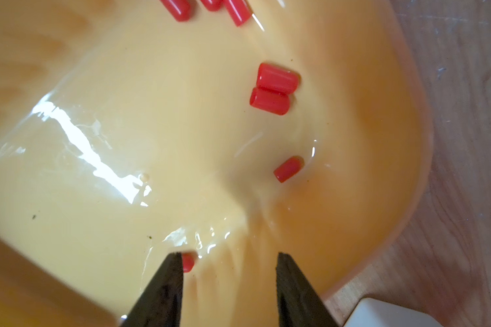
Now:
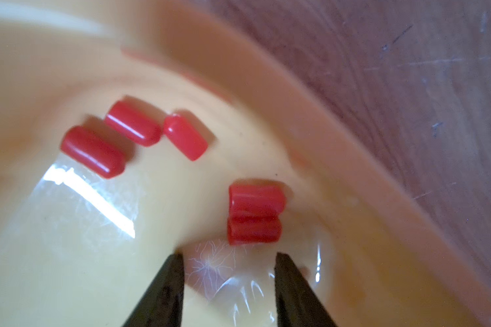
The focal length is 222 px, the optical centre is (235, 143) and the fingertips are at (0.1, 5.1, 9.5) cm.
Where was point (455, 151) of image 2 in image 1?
[452, 94]
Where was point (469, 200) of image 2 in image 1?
[458, 138]
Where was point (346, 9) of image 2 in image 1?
out of view
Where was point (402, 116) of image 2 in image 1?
[417, 57]
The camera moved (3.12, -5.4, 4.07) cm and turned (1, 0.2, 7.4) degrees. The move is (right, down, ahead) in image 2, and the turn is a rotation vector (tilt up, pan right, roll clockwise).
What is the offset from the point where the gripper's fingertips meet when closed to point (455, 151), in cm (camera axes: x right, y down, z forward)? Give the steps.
Same point in image 1: (452, 94)
Lens distortion: small
With the camera's turn undone = (452, 94) rotated by (-1, -0.2, -7.4) degrees = (442, 71)
Disparity in y = 71 - 151 = -80 px
Pixels from centre = 71 - 143 = -72 px
Depth = (focal length * move down - pixels from centre * move ahead) / disparity = (222 * (-5.4) - (-72) * 4.07) / (-80) = (-1198.8 - (-293.04)) / (-80) = -905.76 / (-80) = 11.3 cm
Right of the camera = (x - centre x) * depth / focal length = (455 - 235) * 11.3 / 222 = 11.2 cm
Down from the camera = (y - centre y) * depth / focal length = (151 - 143) * 11.3 / 222 = 0.4 cm
From the fingertips = (right, down, depth) - fingertips = (11.2, 0.4, 11.3) - (0.1, 5.1, 9.5) = (11.1, -4.7, 1.8) cm
Would closing now pinch that exact spot? no
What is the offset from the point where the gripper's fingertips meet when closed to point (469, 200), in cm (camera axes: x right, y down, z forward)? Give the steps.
Same point in image 1: (458, 138)
Lens distortion: small
With the camera's turn undone = (458, 138) rotated by (-1, -0.2, -7.4) degrees = (454, 113)
Disparity in y = 113 - 200 = -87 px
Pixels from centre = 113 - 143 = -30 px
Depth = (focal length * move down - pixels from centre * move ahead) / disparity = (222 * (-5.4) - (-30) * 4.07) / (-87) = (-1198.8 - (-122.1)) / (-87) = -1076.7 / (-87) = 12.4 cm
Right of the camera ~ 13.1 cm
Down from the camera ~ 3.0 cm
From the fingertips = (right, down, depth) - fingertips = (13.1, 3.0, 12.4) - (0.1, 5.1, 9.5) = (13.0, -2.1, 2.9) cm
Would closing now pinch that exact spot? no
